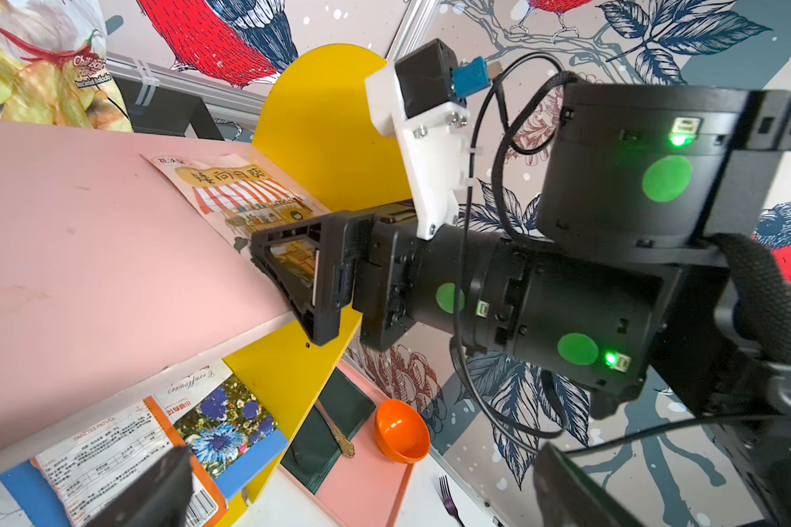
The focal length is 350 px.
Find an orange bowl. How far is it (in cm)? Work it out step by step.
Position in the image: (399, 430)
Edges: (375, 431), (428, 431)
Size in pixels = 428 − 375 = 53 px
Physical size ≈ 10.1 cm
Distance = focal length × physical size / size in pixels = 350 × 10.1 / 53 = 66.7 cm
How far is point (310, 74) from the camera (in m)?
0.328
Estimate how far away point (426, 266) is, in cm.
18.5
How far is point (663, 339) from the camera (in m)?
0.152
